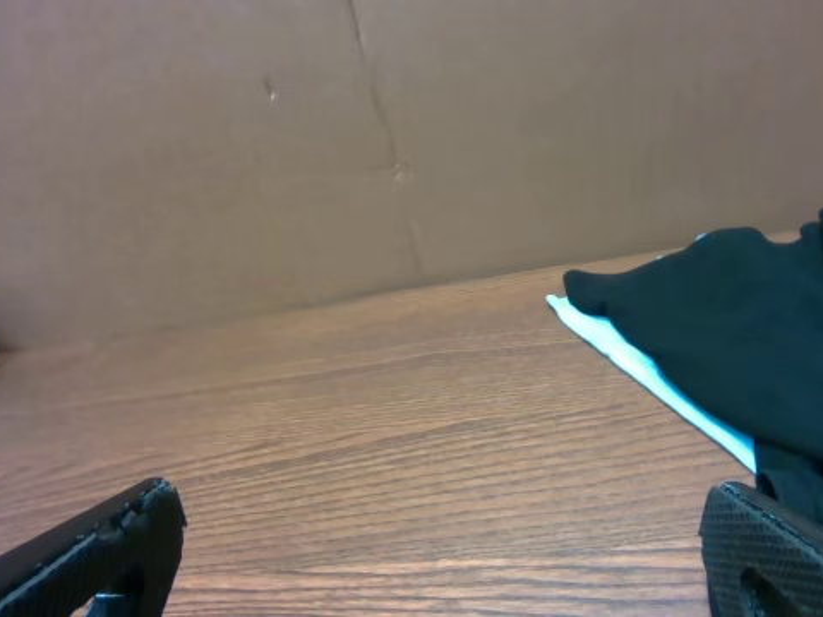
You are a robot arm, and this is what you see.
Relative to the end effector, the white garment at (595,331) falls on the right.
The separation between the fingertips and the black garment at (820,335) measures 16 inches.
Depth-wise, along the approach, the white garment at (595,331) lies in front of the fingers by 14 inches.
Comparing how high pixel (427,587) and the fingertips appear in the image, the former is lower.
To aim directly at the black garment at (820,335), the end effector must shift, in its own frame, down.
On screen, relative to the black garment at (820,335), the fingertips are lower.
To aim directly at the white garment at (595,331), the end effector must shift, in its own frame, down.
